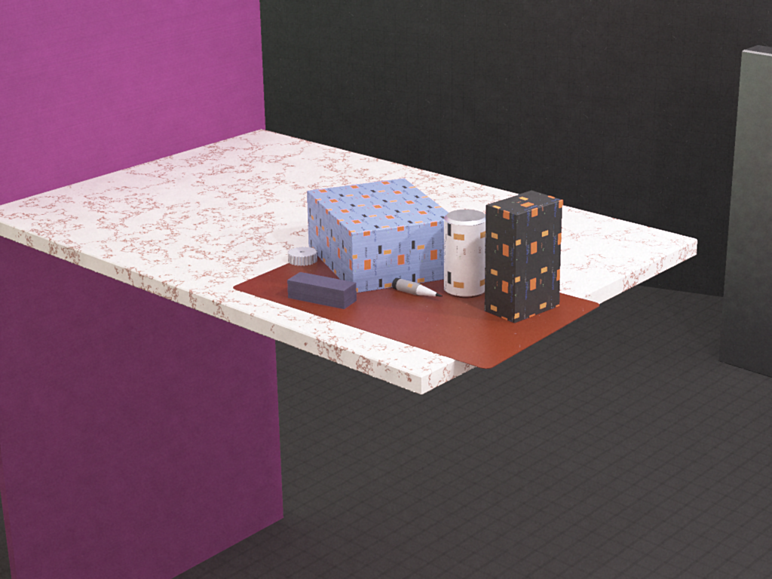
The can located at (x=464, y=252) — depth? 2.22 m
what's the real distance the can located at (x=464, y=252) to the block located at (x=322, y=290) 0.22 m
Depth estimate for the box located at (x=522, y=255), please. 2.13 m
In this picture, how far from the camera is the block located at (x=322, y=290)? 2.22 m
